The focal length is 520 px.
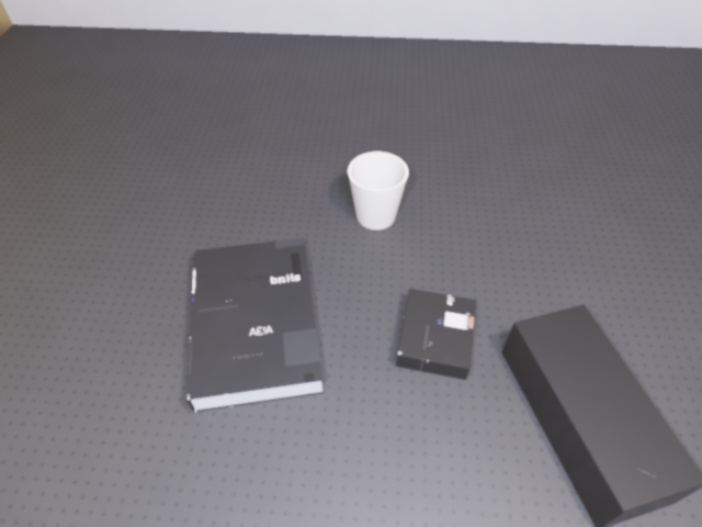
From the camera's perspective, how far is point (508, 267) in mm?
626

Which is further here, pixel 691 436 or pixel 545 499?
pixel 691 436

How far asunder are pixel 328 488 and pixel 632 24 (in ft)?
3.10

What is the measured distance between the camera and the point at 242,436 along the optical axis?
49.5 cm

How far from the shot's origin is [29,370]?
54.1 cm

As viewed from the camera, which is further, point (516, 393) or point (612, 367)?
point (516, 393)

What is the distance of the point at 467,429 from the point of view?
1.637 feet

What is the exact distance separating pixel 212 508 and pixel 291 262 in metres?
0.26

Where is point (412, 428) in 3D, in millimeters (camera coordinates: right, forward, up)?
(60, 500, -158)

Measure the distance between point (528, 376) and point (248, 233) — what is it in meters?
0.37

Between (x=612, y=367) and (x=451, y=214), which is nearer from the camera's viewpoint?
(x=612, y=367)

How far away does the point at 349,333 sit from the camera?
56.8cm

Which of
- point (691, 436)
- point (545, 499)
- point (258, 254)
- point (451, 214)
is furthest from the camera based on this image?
point (451, 214)

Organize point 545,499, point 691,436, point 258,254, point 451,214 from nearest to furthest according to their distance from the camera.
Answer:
1. point 545,499
2. point 691,436
3. point 258,254
4. point 451,214

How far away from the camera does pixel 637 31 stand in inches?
37.08

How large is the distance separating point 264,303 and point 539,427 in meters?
0.30

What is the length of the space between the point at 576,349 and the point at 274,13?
2.647ft

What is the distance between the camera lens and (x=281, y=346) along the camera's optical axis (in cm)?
52.6

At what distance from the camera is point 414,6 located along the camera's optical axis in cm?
93.7

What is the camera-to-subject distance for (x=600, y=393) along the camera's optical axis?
458mm

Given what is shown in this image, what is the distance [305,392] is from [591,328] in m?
0.29

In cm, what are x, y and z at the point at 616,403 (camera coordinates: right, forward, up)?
(23.1, 45.3, -12.2)

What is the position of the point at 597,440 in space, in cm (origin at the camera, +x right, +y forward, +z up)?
(20.4, 43.2, -14.7)
